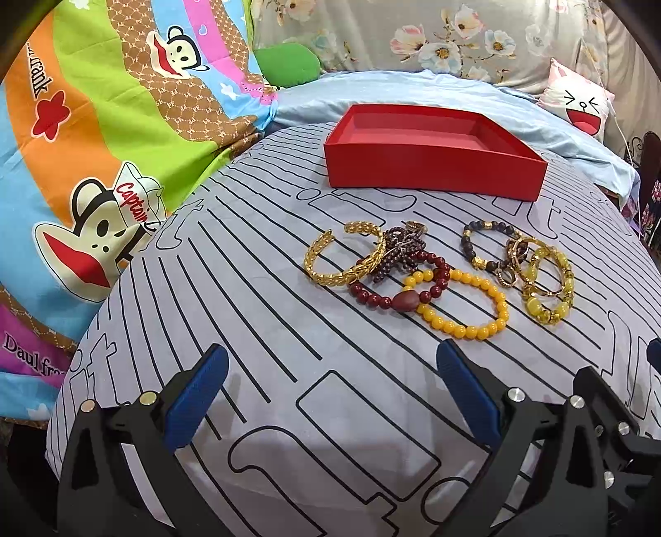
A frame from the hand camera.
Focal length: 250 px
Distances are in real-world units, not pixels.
d(the point at <381, 428>, the point at <228, 436>): 3 inches.
range the point at <414, 260> to the point at <133, 170>: 15 inches.
est. distance the point at <279, 458> to the point at <466, 345>: 5 inches.
the point at <414, 260> camera range: 7 inches.
the point at <381, 428> depth from viewpoint: 4 inches.
